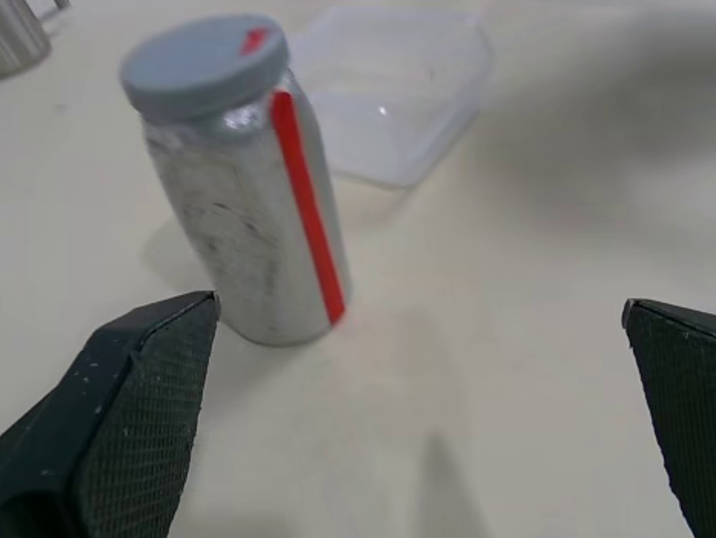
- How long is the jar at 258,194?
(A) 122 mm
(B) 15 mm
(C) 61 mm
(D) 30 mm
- A
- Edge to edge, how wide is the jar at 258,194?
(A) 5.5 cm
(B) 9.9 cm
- A
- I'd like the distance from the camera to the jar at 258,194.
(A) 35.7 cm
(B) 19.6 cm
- B
